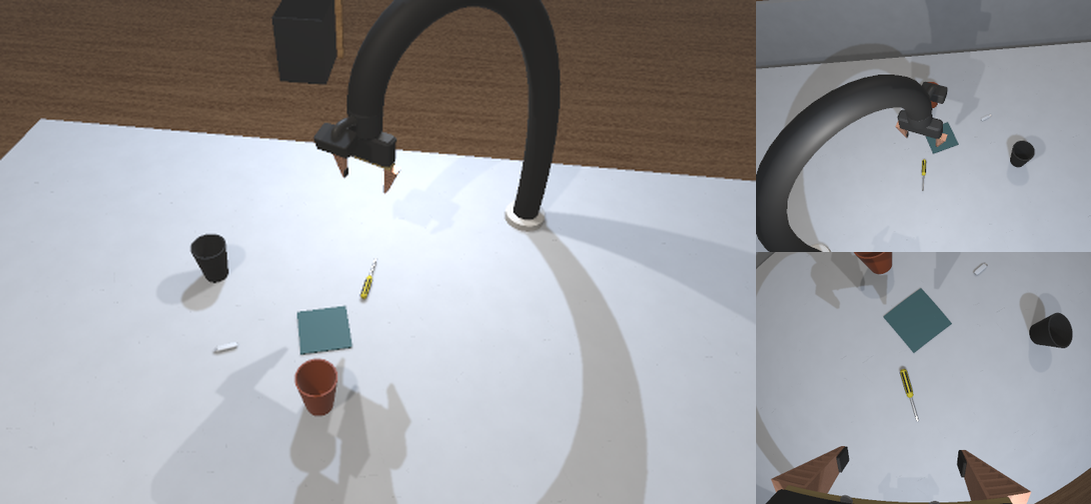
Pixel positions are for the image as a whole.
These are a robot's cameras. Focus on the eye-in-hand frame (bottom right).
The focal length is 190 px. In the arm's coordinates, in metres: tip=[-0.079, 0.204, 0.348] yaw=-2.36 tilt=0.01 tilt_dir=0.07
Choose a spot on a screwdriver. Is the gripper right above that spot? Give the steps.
Screwdriver: at (908, 389)
Going straight down, the gripper lands at: (913, 392)
Offset right in the image ≈ -0.009 m
Offset up in the image ≈ 0.008 m
Image right, in the arm's axes = (cos(yaw), sin(yaw)) = (cos(-2.36), sin(-2.36)) = (-0.710, -0.704)
Image up, in the arm's axes = (-sin(yaw), cos(yaw)) = (0.704, -0.710)
Move = offset right × image right + offset up × image up = -0.009 × (-0.710, -0.704) + 0.008 × (0.704, -0.710) = (0.012, 0.001) m
New position = tip + move = (-0.079, 0.204) + (0.012, 0.001) = (-0.067, 0.205) m
Distance to move = √(0.012² + 0.001²) = 0.012 m
Lined up (within 0.02 m)? 0.012 < 0.02, so yes
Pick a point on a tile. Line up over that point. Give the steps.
Tile: at (916, 320)
Going straight down, the gripper lands at: (913, 392)
Offset right in the image ≈ 0.004 m
Offset up in the image ≈ 0.144 m
Image right, in the arm's axes = (cos(yaw), sin(yaw)) = (cos(-2.36), sin(-2.36)) = (-0.710, -0.704)
Image up, in the arm's axes = (-sin(yaw), cos(yaw)) = (0.704, -0.710)
Move = offset right × image right + offset up × image up = 0.004 × (-0.710, -0.704) + 0.144 × (0.704, -0.710) = (0.099, -0.105) m
New position = tip + move = (-0.079, 0.204) + (0.099, -0.105) = (0.020, 0.099) m
Distance to move = √(0.099² + (-0.105)²) = 0.144 m
Lined up already (within 0.02 m)? 0.144 ≥ 0.02, so no
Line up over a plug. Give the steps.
Plug: at (980, 269)
Going straight down, the gripper lands at: (913, 392)
Offset right in the image ≈ 0.135 m
Offset up in the image ≈ 0.271 m
Image right, in the arm's axes = (cos(yaw), sin(yaw)) = (cos(-2.36), sin(-2.36)) = (-0.710, -0.704)
Image up, in the arm's axes = (-sin(yaw), cos(yaw)) = (0.704, -0.710)
Move = offset right × image right + offset up × image up = 0.135 × (-0.710, -0.704) + 0.271 × (0.704, -0.710) = (0.095, -0.287) m
New position = tip + move = (-0.079, 0.204) + (0.095, -0.287) = (0.016, -0.083) m
Distance to move = √(0.095² + (-0.287)²) = 0.302 m
Lined up already (within 0.02 m)? 0.302 ≥ 0.02, so no
